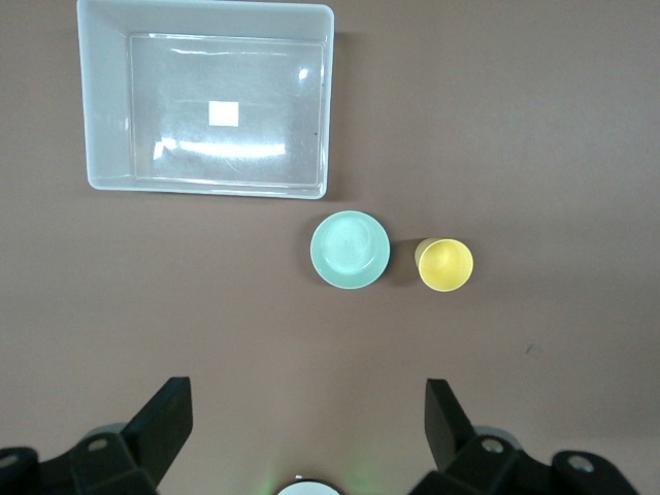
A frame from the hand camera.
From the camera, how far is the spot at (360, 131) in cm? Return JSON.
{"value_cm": 62}
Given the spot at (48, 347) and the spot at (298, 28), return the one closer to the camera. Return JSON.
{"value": "spot at (298, 28)"}
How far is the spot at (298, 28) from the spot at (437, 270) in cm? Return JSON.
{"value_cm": 40}
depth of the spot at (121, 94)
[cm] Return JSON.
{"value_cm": 59}
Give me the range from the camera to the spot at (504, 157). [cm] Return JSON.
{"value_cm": 62}
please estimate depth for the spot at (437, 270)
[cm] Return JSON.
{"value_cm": 62}
